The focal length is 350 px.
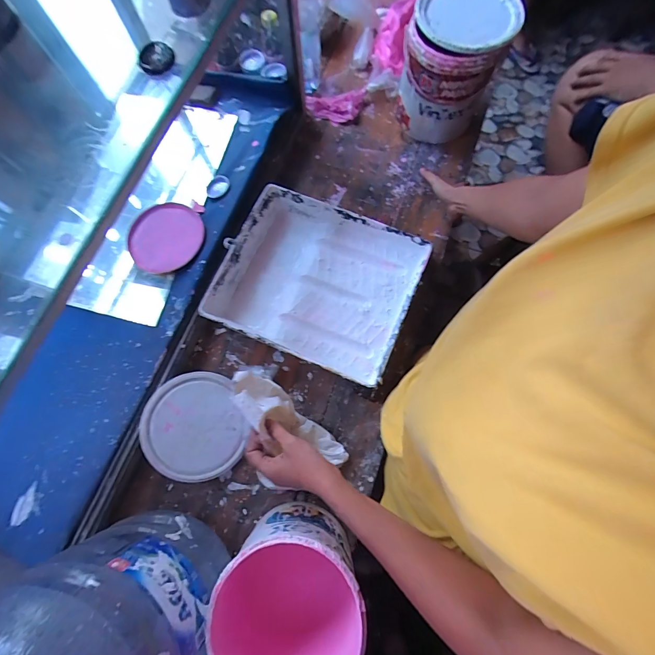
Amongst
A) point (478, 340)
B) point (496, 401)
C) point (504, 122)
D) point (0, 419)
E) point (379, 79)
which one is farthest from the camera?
point (504, 122)

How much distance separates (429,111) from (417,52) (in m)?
0.108

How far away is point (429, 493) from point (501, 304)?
0.739 ft

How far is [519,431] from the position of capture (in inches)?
8.47

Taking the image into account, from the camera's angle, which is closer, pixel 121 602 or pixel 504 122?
pixel 121 602

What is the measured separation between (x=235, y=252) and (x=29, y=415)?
460 millimetres

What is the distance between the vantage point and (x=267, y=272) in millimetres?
696

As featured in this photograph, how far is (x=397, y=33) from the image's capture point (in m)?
0.747

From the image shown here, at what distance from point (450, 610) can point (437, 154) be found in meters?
0.783

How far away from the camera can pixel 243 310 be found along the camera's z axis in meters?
0.660

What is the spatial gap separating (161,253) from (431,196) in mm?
565

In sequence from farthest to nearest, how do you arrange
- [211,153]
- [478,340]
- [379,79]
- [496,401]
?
[211,153] → [379,79] → [478,340] → [496,401]

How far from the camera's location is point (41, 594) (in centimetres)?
30.3

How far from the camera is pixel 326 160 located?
2.531ft

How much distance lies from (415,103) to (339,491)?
716 millimetres

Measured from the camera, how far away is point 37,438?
0.603 metres

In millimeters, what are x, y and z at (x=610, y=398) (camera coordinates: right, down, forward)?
(140, 35, 177)

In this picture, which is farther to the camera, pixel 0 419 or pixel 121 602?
pixel 0 419

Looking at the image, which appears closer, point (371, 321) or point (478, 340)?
point (478, 340)

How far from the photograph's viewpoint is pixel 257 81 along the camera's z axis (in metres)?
0.736

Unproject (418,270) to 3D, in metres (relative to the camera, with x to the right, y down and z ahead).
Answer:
(0.164, -0.105, 0.633)

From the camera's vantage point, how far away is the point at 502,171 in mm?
1537

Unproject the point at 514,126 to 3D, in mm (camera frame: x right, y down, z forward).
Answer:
(876, -947, 1631)
